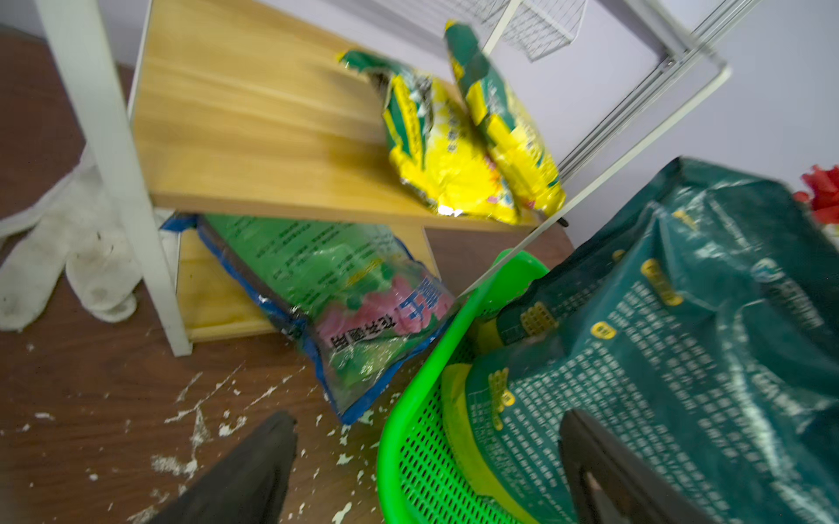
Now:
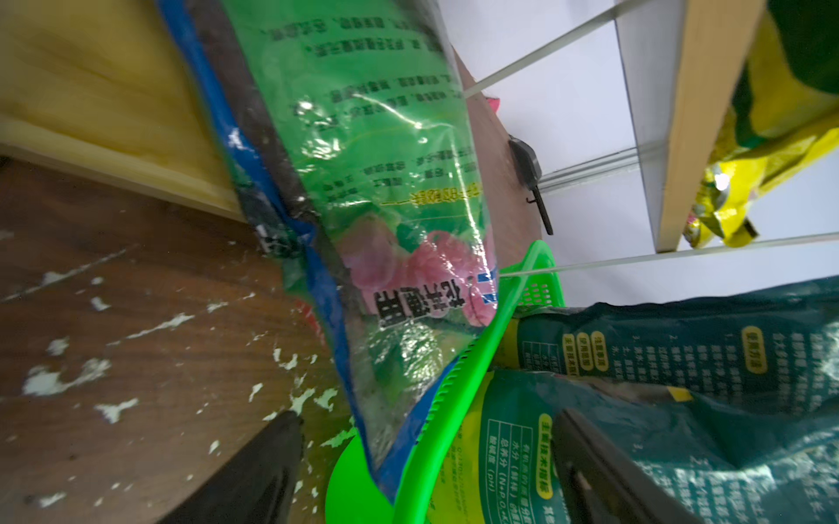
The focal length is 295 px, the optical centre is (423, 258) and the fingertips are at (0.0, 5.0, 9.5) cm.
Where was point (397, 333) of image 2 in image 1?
[346, 352]
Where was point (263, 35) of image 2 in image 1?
[254, 258]
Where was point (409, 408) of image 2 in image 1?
[367, 388]
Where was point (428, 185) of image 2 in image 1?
[350, 273]
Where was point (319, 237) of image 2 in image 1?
[308, 323]
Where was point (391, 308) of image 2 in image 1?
[340, 342]
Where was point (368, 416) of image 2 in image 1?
[336, 396]
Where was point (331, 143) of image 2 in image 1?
[295, 281]
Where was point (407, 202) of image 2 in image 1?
[346, 286]
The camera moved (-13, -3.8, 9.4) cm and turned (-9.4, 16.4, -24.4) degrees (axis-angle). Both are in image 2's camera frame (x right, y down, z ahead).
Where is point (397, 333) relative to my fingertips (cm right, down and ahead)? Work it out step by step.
In image 1: (346, 352)
Lens distortion: small
Corrected for the turn = (346, 352) rotated by (9.4, -16.4, 24.4) degrees = (225, 248)
Disparity in x = 225 - 397 = -172 px
Pixels from centre = 225 - 423 = -198 px
Depth = (focal length * move right - pixels from centre * move ahead) / disparity = (295 * (-13) - (-198) * 9.4) / (-172) = (-3835 - (-1861.2)) / (-172) = -1973.8 / (-172) = 11.5 cm
Right of the camera: about -1.0 cm
Down from the camera: about 2.7 cm
From the fingertips = (right, down, depth) - fingertips = (-1.0, 2.7, 11.5) - (0.0, 5.0, 9.5) = (-1.0, -2.3, 2.0) cm
Would the fingertips close on that exact spot? no
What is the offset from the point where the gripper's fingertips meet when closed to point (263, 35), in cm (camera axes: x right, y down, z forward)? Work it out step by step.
In image 1: (254, 258)
Lens distortion: small
Corrected for the turn = (254, 258) rotated by (9.4, -16.4, 24.4) degrees = (141, 92)
Disparity in x = 141 - 263 = -122 px
Pixels from centre = 141 - 423 = -282 px
Depth = (focal length * move right - pixels from centre * move ahead) / disparity = (295 * (-13) - (-282) * 9.4) / (-122) = (-3835 - (-2650.8)) / (-122) = -1184.2 / (-122) = 9.7 cm
Right of the camera: about -5.3 cm
Down from the camera: about -7.0 cm
From the fingertips = (right, down, depth) - fingertips = (-5.3, -7.0, 9.7) - (0.0, 5.0, 9.5) = (-5.3, -12.0, 0.2) cm
Would the fingertips close on that exact spot? no
